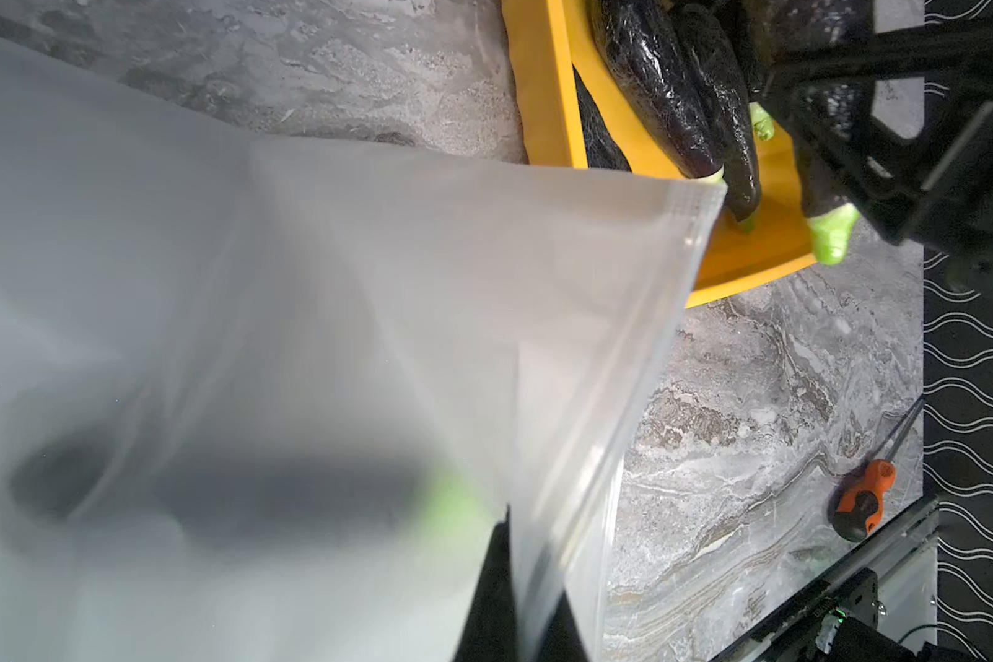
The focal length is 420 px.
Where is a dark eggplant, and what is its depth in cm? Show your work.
Pixel: (629, 20)
Edges: (620, 88), (684, 61)
Size in the image = sqrt((684 - 620)^2 + (88 - 61)^2) = 69 px
True size: about 4.2 cm
Depth = focal length * true size / size in the image = 420 * 4.2 / 69 = 25.6 cm
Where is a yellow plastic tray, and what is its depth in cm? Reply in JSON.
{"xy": [547, 20], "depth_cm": 19.4}
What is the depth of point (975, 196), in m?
0.154
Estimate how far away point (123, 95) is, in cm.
16.1
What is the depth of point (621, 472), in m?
0.297
